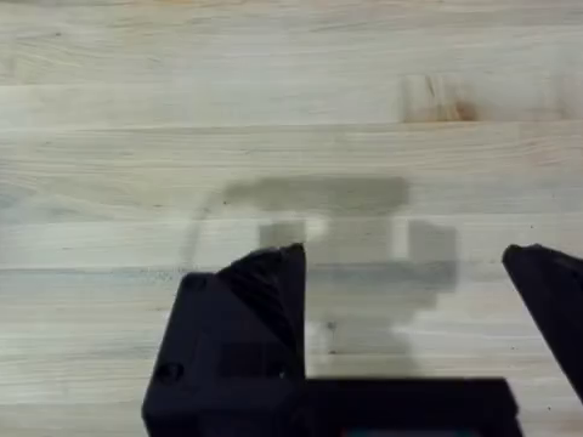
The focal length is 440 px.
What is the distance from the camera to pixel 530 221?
429mm

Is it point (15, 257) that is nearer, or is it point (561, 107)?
point (561, 107)

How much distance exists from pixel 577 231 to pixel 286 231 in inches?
11.32

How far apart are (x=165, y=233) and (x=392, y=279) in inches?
9.11

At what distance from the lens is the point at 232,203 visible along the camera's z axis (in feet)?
1.453

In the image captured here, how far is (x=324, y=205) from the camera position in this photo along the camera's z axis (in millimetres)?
438

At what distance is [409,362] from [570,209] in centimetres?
21.9

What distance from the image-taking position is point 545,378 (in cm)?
43.0

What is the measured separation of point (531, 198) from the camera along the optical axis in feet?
1.406

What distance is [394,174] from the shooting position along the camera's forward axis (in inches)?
17.11

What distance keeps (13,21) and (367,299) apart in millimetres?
447

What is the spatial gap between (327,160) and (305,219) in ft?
0.202

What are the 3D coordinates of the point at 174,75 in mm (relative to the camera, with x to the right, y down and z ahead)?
(-116, -141, 444)

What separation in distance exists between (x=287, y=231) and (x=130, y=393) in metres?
0.228

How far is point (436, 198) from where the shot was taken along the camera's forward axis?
17.05 inches

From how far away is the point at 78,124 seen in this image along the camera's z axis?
1.473ft

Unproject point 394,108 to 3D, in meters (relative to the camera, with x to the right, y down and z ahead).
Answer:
(0.101, -0.108, 0.434)

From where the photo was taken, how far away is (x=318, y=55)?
1.432ft

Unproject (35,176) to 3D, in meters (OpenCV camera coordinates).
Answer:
(-0.256, -0.042, 0.452)
